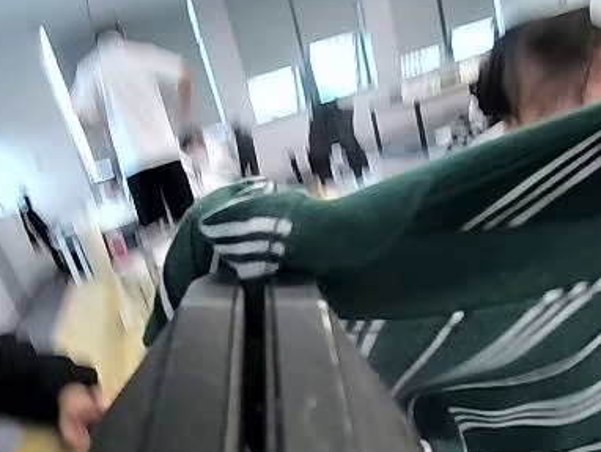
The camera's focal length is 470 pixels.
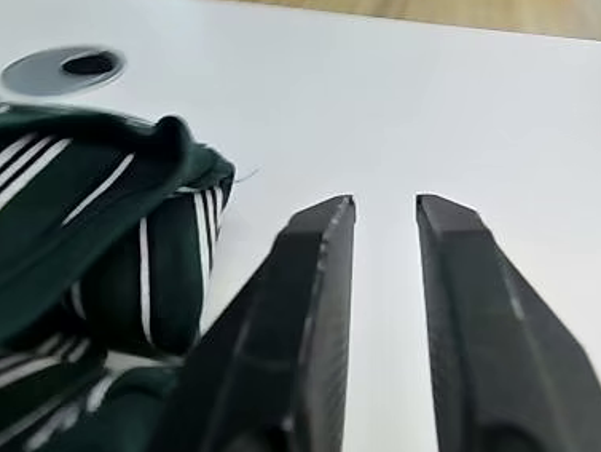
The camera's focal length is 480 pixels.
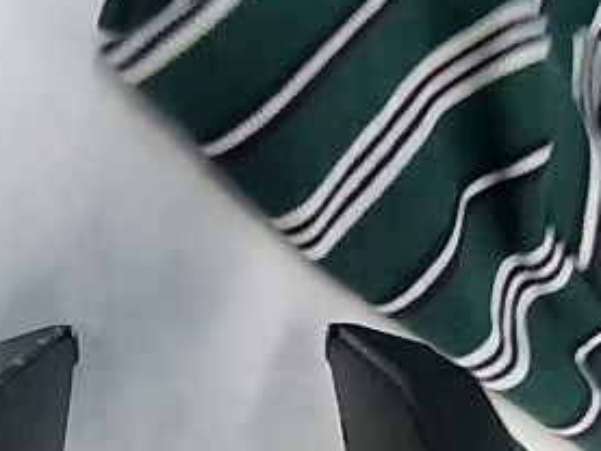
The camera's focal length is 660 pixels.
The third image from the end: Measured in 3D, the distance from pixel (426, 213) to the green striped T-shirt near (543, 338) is 0.06 metres.
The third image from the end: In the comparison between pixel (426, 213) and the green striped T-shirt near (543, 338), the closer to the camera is pixel (426, 213).
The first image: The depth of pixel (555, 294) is 0.13 metres.
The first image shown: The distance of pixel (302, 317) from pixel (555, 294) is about 0.09 metres.
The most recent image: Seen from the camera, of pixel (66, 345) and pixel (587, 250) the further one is pixel (587, 250).
